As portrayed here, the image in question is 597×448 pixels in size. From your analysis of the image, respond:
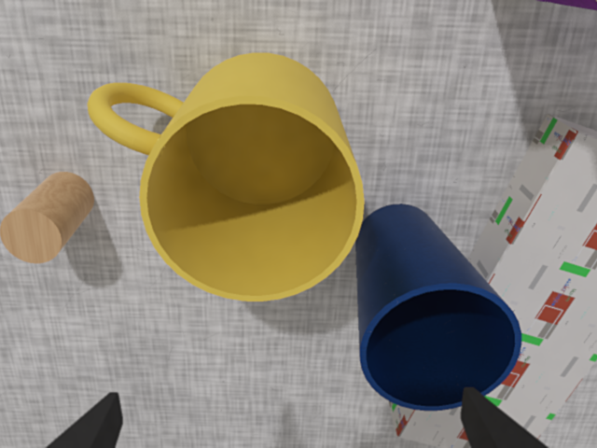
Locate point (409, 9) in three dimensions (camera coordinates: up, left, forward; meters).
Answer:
(0.111, -0.058, 0.283)

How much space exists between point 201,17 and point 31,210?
13.3 centimetres

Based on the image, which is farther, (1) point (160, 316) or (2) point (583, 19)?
(1) point (160, 316)

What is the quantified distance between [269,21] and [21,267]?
22.2cm

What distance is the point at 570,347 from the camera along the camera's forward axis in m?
0.341

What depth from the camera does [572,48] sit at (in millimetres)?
294

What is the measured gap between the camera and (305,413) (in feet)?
1.334

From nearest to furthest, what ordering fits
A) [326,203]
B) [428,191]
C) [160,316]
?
[326,203] < [428,191] < [160,316]

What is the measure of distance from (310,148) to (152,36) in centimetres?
10.5

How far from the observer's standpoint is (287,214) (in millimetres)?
307

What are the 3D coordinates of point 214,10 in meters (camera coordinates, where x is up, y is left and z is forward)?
(0.111, 0.044, 0.280)

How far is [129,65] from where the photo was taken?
29.1 cm

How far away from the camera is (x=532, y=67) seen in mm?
298

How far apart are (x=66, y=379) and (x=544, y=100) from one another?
0.366m

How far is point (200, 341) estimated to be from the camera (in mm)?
375

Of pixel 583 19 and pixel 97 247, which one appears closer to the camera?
pixel 583 19

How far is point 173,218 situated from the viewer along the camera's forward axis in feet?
0.818
